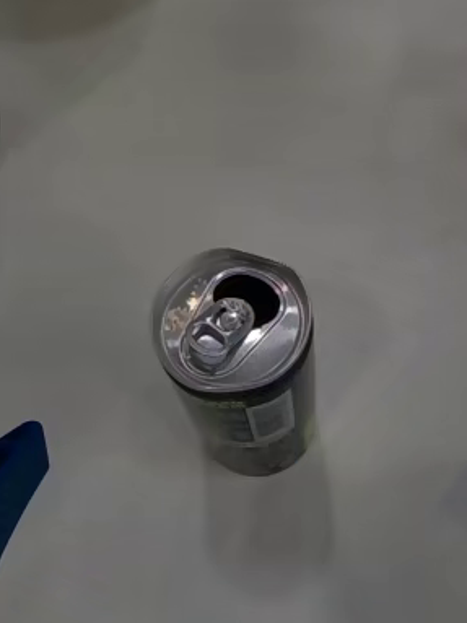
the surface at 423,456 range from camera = 11.2 inches
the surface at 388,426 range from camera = 11.5 inches
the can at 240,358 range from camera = 8.0 inches
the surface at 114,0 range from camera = 18.2 inches
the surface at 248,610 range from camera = 10.5 inches
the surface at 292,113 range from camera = 15.3 inches
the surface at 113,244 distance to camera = 14.1 inches
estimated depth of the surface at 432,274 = 12.8 inches
